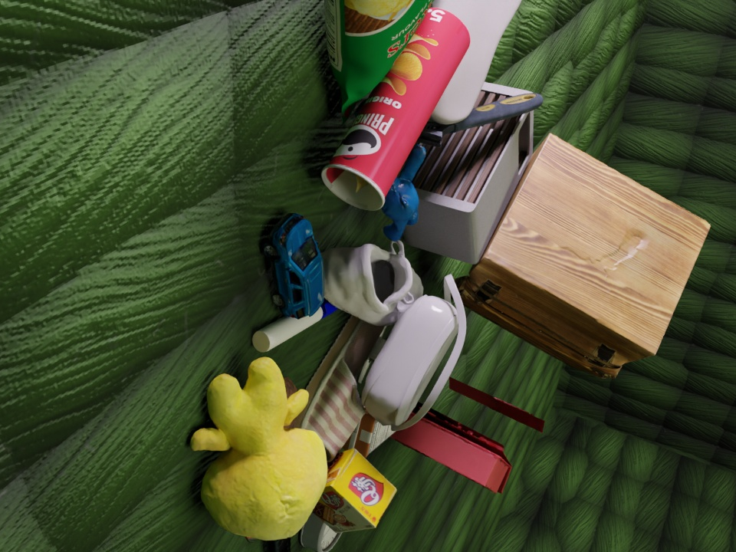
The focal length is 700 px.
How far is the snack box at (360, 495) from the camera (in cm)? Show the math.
Opposite edges: (372, 464), (334, 531)
Real size ≈ 10.0 cm
Size in the image = √((372 − 334)² + (531 − 464)²) = 77 px
Depth = focal length × real size ÷ size in the image = 700 × 10.0 ÷ 77 = 90.9 cm
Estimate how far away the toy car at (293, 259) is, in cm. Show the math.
Opposite edges: (288, 214), (306, 316)
Real size ≈ 10.6 cm
Size in the image = √((306 − 288)² + (316 − 214)²) = 104 px
Depth = focal length × real size ÷ size in the image = 700 × 10.6 ÷ 104 = 71.3 cm
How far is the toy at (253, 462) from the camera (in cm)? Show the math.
Opposite edges: (260, 357), (260, 540)
Real size ≈ 18.4 cm
Size in the image = 540 − 357 = 183 px
Depth = focal length × real size ÷ size in the image = 700 × 18.4 ÷ 183 = 70.4 cm
